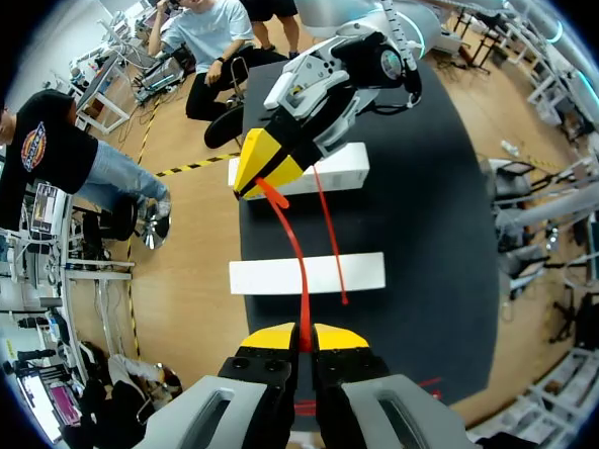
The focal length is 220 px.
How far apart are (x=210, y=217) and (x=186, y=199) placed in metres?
0.28

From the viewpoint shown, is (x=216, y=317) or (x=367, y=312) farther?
(x=216, y=317)

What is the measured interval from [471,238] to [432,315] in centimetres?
22.2

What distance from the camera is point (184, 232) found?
1.39 metres

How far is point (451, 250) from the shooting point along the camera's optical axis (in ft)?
1.40

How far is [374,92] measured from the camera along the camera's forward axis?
7.69 inches

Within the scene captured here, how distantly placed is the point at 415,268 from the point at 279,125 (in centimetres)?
44.0

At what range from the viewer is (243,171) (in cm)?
14.5

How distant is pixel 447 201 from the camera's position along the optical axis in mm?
448

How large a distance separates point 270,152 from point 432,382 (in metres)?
0.63

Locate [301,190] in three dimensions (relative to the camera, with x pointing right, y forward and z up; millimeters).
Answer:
(3, 478, 76)

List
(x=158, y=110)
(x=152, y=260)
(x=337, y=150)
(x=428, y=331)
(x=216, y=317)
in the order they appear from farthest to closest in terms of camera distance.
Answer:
1. (x=158, y=110)
2. (x=152, y=260)
3. (x=216, y=317)
4. (x=428, y=331)
5. (x=337, y=150)

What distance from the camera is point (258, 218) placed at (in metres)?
0.50

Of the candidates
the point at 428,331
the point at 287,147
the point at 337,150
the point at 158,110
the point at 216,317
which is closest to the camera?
the point at 287,147

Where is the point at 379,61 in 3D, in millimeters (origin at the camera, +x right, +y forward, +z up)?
(66, 133, 140)

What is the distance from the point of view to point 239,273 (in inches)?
14.67

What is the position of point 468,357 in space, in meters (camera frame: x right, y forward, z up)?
(0.457, 0.357, -0.358)

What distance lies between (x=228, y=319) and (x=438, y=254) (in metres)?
1.25

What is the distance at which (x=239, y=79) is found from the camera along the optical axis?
1.12 m

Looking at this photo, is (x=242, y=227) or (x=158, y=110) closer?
(x=242, y=227)

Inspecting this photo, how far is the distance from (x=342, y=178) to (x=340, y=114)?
10.63 inches

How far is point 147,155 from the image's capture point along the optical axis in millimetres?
1622
